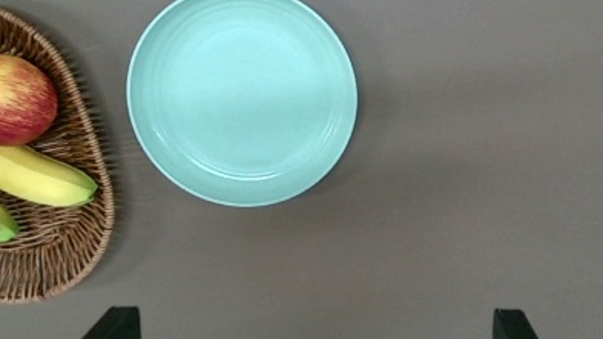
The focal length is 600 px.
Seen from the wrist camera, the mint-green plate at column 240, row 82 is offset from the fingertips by 9.4 centimetres to the left.
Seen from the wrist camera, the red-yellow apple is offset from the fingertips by 26.3 centimetres to the left.
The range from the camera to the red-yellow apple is 46.0 centimetres.
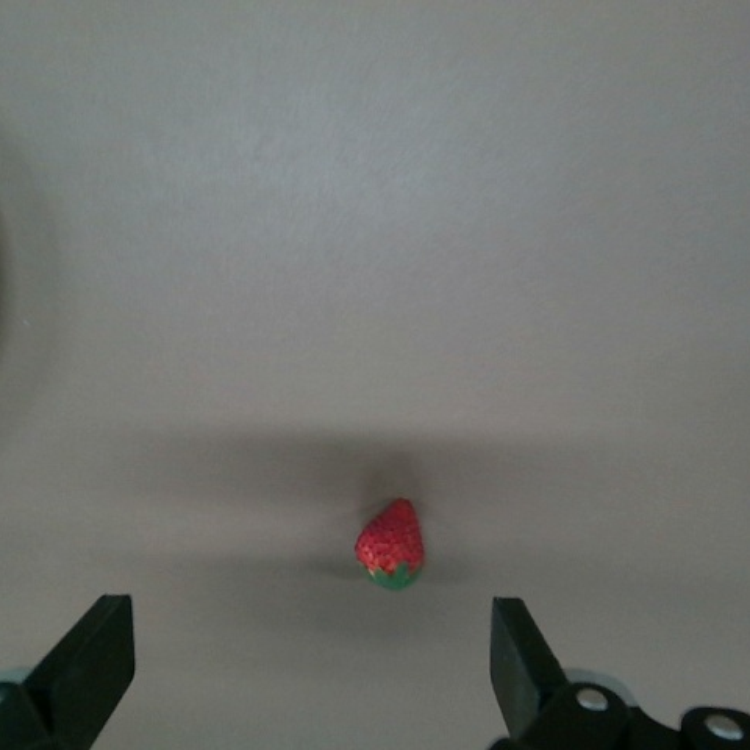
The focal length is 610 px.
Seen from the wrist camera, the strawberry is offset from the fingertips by 2.6 centimetres to the right.
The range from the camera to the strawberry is 25.0 centimetres.
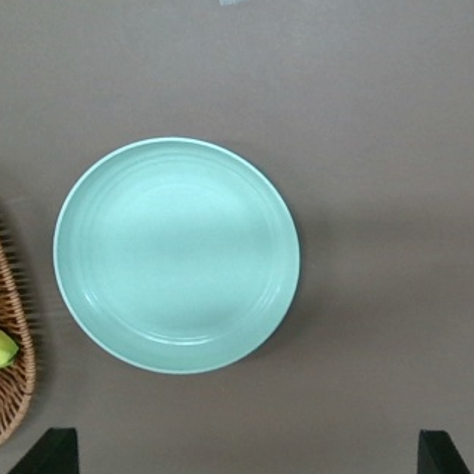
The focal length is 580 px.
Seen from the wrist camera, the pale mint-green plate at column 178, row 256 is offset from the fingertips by 8.1 centimetres to the left.
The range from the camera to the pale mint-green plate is 48.4 centimetres.
